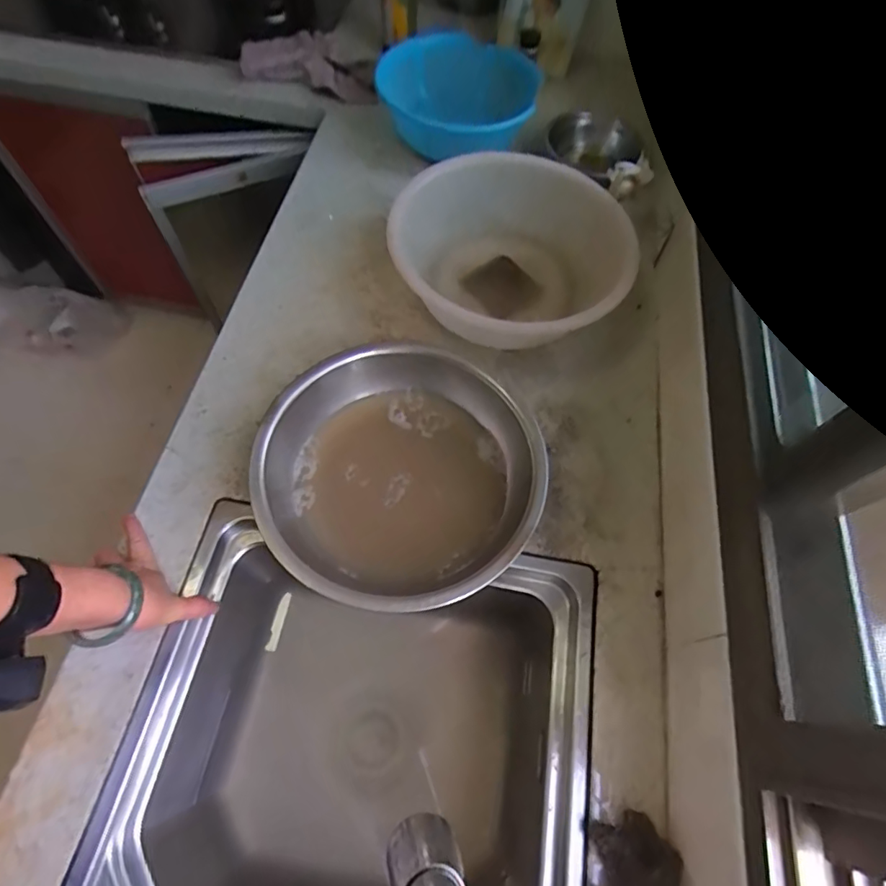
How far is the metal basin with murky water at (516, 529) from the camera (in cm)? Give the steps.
Endpoints: (248, 474), (549, 474)
True size ~ 32.9 cm
Size in the image = 549 - 248 = 301 px
Focal length ~ 510 px
Distance = focal length * true size / size in the image = 510 * 32.9 / 301 = 55.7 cm
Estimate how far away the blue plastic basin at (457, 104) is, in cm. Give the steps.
Endpoints: (374, 86), (541, 86)
True size ~ 29.5 cm
Size in the image = 541 - 374 = 167 px
Distance = focal length * true size / size in the image = 510 * 29.5 / 167 = 90.1 cm
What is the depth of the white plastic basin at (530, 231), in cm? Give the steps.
Endpoints: (387, 248), (639, 248)
True size ~ 34.4 cm
Size in the image = 639 - 387 = 252 px
Distance = focal length * true size / size in the image = 510 * 34.4 / 252 = 69.6 cm
